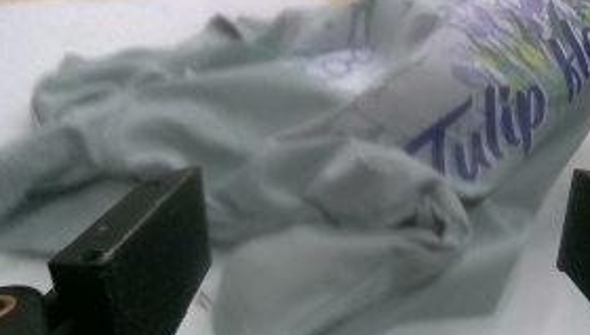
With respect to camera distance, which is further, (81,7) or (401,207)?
(81,7)

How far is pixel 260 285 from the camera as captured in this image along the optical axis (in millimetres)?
172

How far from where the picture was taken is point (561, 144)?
9.11 inches

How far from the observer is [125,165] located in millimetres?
206

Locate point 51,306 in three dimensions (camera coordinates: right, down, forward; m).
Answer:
(-0.035, 0.020, 0.069)

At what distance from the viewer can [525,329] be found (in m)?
0.191

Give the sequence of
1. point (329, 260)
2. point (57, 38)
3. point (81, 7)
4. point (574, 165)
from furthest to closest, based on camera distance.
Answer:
point (81, 7), point (57, 38), point (574, 165), point (329, 260)

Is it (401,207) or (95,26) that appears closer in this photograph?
(401,207)

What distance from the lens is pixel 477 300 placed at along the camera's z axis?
7.76 inches

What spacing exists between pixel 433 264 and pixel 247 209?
0.080 meters

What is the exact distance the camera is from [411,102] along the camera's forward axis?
0.203m

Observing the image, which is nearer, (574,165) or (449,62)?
(449,62)

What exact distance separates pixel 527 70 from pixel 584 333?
126mm

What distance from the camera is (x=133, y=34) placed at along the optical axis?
0.386 m

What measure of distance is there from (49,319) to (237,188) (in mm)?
131

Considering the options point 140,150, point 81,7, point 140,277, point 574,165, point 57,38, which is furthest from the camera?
point 81,7

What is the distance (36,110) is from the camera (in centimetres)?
25.3

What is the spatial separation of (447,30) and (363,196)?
10.2 cm

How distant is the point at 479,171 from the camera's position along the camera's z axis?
0.669 ft

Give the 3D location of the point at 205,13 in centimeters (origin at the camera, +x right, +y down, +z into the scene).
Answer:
(-8.3, -14.6, 44.9)

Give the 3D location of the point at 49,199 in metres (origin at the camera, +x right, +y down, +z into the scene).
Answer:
(-0.104, 0.014, 0.206)

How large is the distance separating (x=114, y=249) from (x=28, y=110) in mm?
249

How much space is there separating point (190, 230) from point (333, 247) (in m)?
0.086
